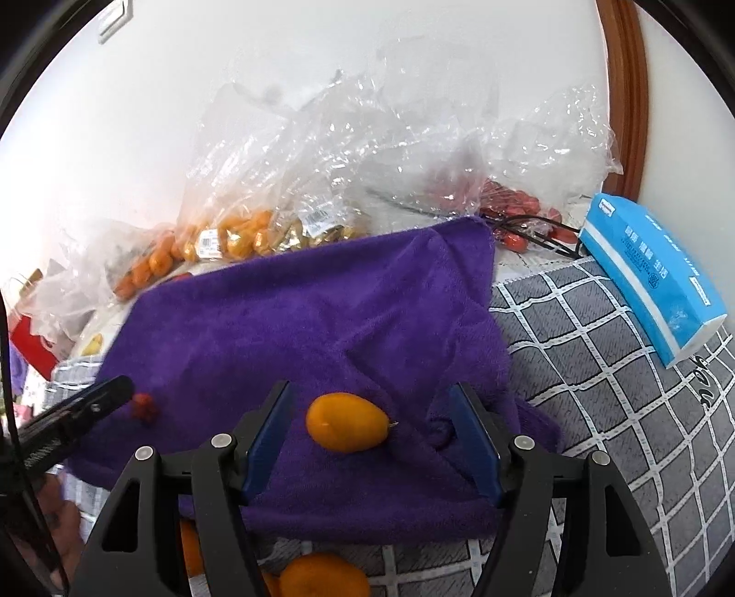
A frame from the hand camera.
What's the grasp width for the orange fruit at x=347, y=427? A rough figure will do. 4cm.
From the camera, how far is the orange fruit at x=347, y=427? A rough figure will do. 13cm.
